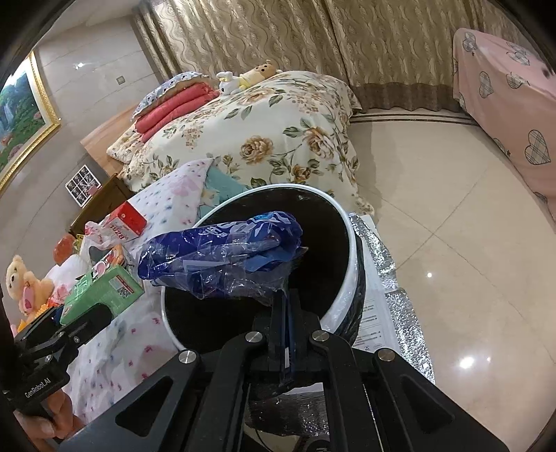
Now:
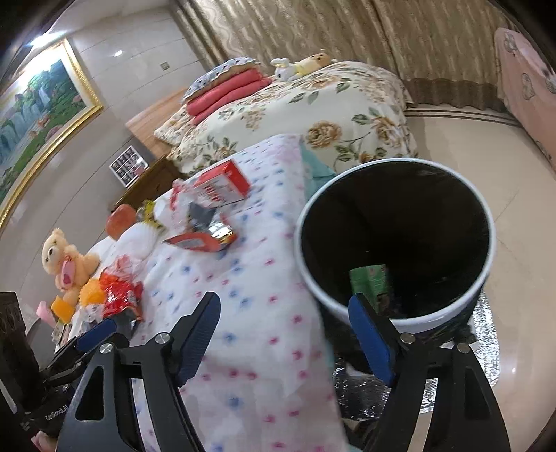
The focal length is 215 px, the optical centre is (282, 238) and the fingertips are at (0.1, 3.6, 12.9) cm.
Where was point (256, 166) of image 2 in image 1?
[157, 200]
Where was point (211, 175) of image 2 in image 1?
[113, 216]
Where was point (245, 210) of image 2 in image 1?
[136, 248]
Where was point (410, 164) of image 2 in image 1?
[287, 190]
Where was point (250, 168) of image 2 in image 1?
[153, 202]
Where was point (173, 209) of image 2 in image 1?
[86, 248]
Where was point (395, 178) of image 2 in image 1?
[274, 205]
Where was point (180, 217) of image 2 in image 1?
[88, 257]
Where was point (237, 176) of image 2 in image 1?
[133, 216]
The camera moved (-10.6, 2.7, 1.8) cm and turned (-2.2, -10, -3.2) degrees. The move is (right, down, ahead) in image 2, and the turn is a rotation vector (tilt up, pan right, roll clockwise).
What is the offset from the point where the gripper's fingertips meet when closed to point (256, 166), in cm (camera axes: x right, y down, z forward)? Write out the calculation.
Match in image 1: (157, 200)
Lens distortion: too large to triangulate
Estimated depth ≈ 31.2 cm
Right of the camera ≈ -4.0 cm
Down from the camera ≈ -11.0 cm
Offset = (right, down, depth) − fingertips = (-4.0, -11.0, 31.2) − (0.1, 3.6, 12.9) = (-4.1, -14.6, 18.3) cm
If I closed now, would that point be between the fingertips? no
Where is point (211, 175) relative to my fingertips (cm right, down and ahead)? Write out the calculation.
Match in image 1: (113, 216)
Lens distortion: too large to triangulate
Estimated depth ≈ 25.8 cm
Right of the camera ≈ -9.1 cm
Down from the camera ≈ -8.1 cm
Offset = (right, down, depth) − fingertips = (-9.1, -8.1, 25.8) − (0.1, 3.6, 12.9) = (-9.2, -11.7, 12.9) cm
If I closed now, would that point be between the fingertips? no
